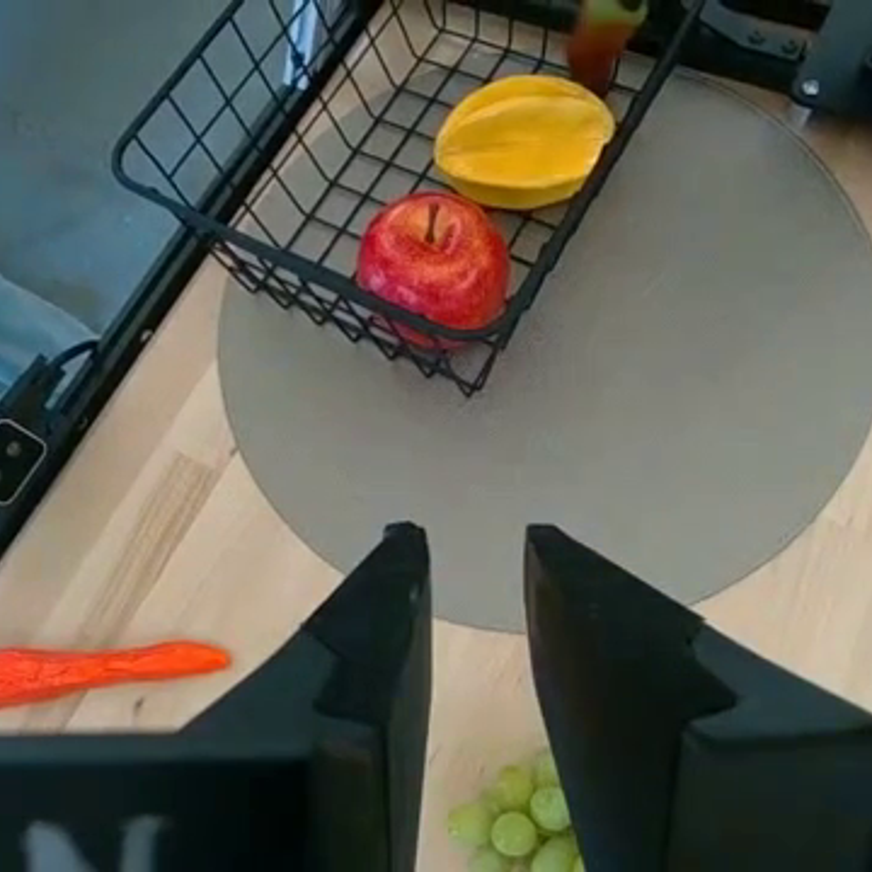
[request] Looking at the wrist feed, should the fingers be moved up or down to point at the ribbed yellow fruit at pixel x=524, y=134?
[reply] up
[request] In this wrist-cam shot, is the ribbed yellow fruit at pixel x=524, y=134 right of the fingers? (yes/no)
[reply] yes
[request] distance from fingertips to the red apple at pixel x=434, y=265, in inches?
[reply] 11.9 inches
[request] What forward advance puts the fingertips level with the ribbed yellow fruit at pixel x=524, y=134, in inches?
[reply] 14.7 inches
